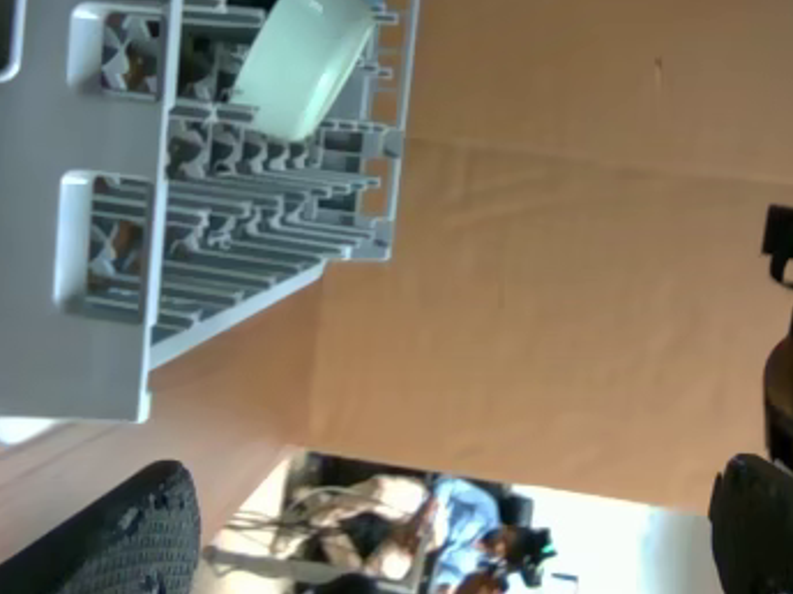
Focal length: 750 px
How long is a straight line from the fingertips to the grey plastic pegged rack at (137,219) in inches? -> About 10.9 in
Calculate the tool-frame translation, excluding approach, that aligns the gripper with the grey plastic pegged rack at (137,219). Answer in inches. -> 5.6 in to the left; 2.7 in down
